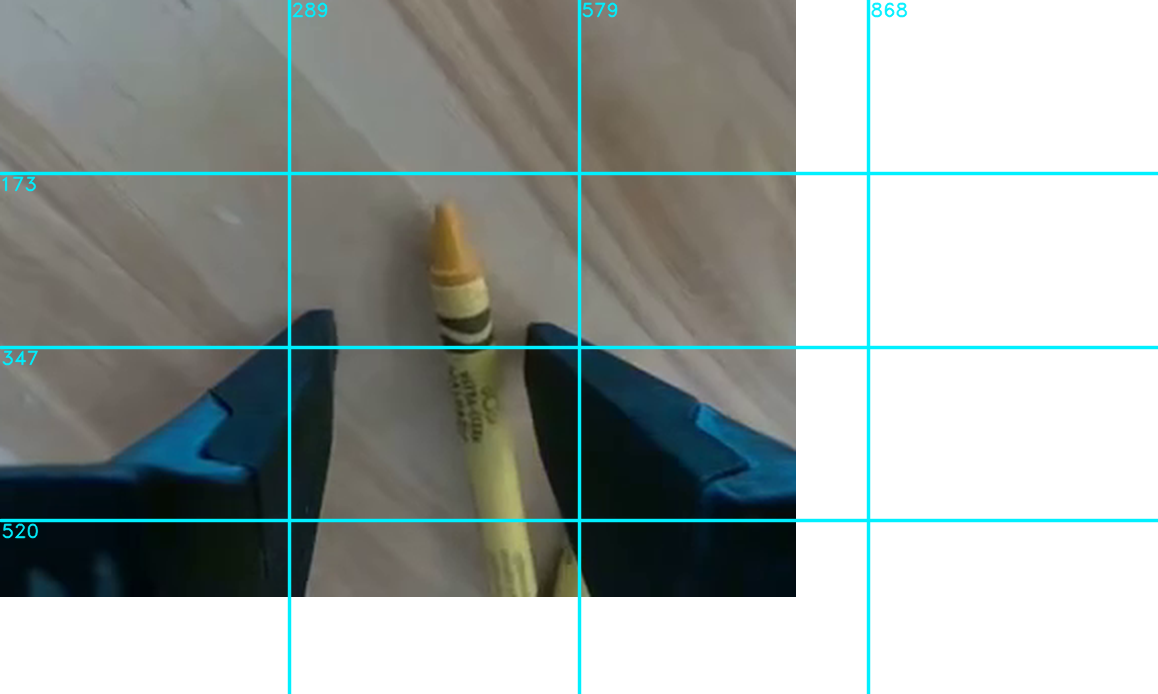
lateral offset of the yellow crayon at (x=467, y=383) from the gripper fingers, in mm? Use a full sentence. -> The lateral move that lines the hand up with the yellow crayon at (x=467, y=383) is 3 millimetres right.
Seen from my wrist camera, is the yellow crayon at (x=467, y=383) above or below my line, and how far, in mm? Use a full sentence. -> According to the wrist camera, the yellow crayon at (x=467, y=383) sits relative to the claw's center line at 6 millimetres down.
